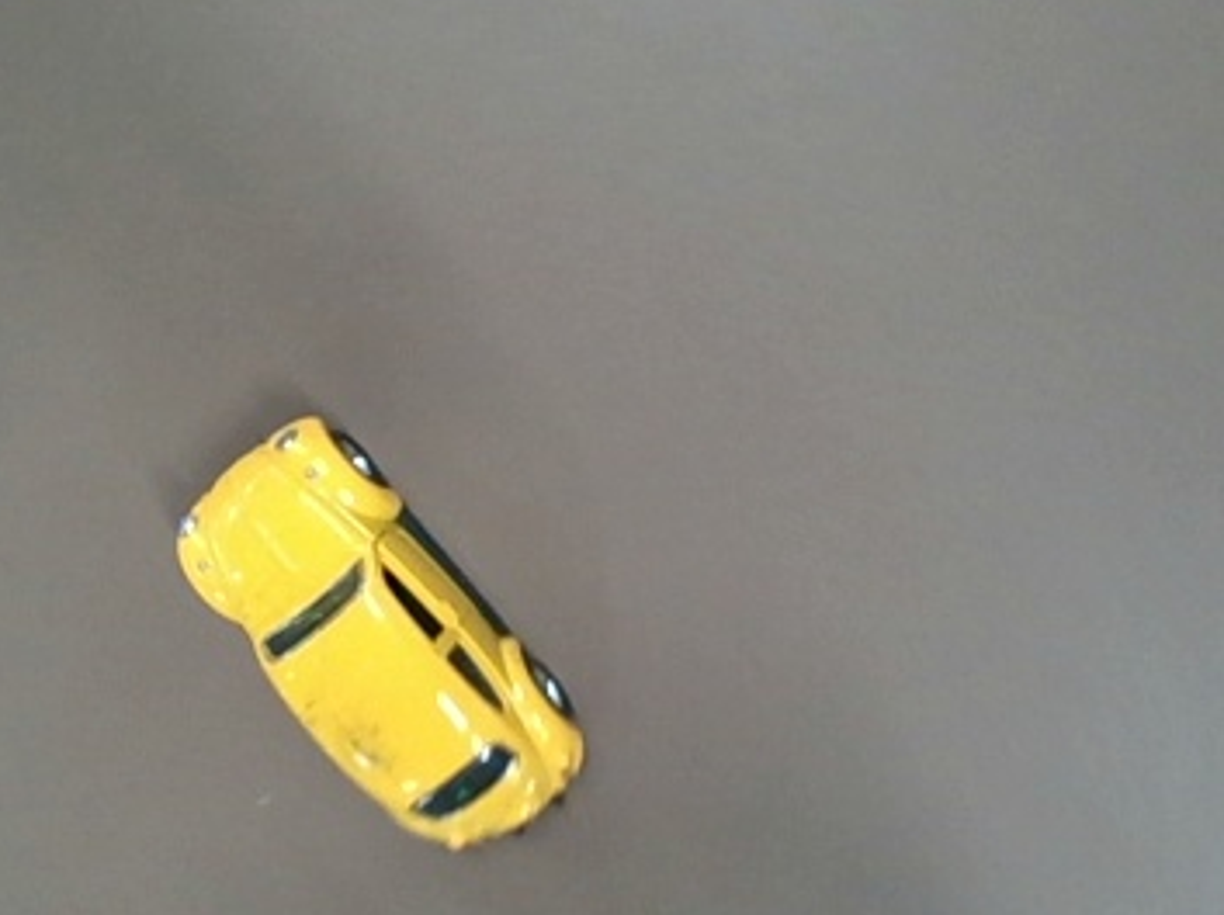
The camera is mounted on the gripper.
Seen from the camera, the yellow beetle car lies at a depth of 287mm.
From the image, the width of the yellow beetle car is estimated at 49mm.
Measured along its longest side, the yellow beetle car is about 102mm.
